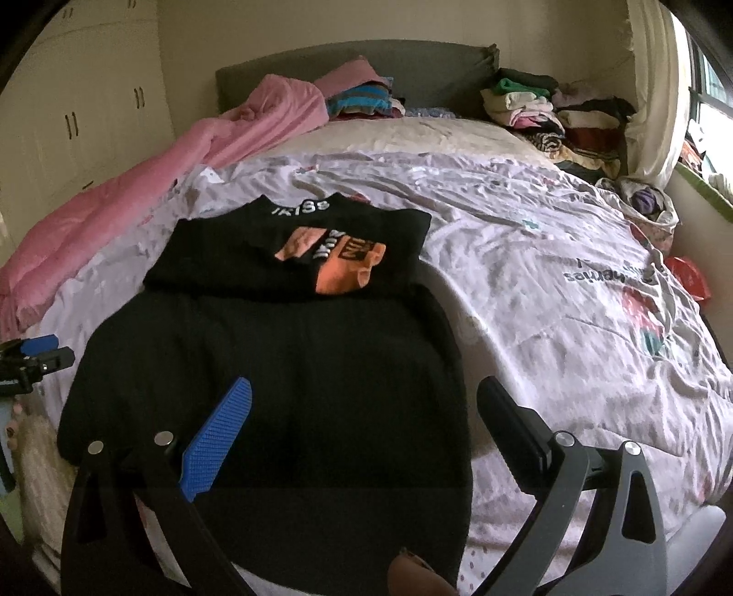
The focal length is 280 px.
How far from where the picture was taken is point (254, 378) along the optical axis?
19.7cm

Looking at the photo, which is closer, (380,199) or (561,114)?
(380,199)

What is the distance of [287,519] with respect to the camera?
129mm

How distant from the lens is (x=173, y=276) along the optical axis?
29.5cm

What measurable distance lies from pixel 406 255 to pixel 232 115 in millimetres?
1521

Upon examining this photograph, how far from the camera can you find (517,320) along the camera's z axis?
0.237 metres

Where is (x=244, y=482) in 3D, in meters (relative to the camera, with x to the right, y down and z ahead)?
(-0.079, 0.119, 0.144)

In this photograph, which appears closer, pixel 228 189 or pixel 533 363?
pixel 533 363

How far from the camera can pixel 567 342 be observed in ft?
0.677

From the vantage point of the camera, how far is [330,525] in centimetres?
12.7

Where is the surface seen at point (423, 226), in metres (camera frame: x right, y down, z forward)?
(0.076, -0.095, 0.347)

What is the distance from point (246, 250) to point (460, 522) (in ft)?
1.147

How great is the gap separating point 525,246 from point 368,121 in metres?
1.403

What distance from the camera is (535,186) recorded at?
0.495 metres

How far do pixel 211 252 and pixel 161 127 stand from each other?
9.338 ft

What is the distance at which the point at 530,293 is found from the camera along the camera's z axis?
268 millimetres

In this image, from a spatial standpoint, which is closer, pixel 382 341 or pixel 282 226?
pixel 382 341

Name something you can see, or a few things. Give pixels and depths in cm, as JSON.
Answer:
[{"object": "headboard", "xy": [367, 60], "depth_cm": 141.3}, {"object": "pale printed sheet", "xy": [573, 284], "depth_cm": 27.0}, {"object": "pink duvet", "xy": [138, 193], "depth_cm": 53.3}]
